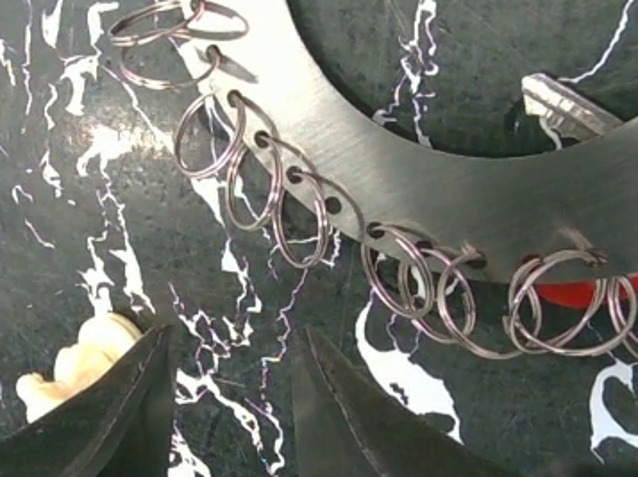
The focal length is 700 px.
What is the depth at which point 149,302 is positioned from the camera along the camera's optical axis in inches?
8.18

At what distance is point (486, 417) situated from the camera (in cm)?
17.4

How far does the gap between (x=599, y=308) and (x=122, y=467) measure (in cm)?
10.9

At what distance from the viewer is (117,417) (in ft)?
0.30

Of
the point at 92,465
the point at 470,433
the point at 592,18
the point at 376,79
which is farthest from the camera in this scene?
the point at 470,433

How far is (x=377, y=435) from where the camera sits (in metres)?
0.09

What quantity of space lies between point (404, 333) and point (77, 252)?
4.14 inches

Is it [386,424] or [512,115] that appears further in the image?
[512,115]

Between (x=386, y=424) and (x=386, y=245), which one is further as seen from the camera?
(x=386, y=245)

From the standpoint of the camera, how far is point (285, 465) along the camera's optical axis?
21.0 cm

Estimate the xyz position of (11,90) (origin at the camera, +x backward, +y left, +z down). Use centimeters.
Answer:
(-19.8, 9.0, -4.4)

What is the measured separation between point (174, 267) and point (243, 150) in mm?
45

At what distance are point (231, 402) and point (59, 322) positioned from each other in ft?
0.22

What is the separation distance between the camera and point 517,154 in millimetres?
147

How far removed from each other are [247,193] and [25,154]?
0.08 m

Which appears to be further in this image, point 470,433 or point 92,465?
point 470,433

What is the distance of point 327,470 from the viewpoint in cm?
9.6

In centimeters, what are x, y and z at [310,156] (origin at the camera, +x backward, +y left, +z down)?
(-16.1, 0.2, -1.9)

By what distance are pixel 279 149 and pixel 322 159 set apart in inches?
0.42

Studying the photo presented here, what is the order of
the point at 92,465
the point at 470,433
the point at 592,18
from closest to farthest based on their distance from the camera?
the point at 92,465 < the point at 592,18 < the point at 470,433

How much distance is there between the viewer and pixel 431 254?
0.508 ft

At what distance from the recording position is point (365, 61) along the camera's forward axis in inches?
5.99

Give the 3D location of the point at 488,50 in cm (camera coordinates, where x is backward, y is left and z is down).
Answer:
(-14.2, -3.3, -3.7)
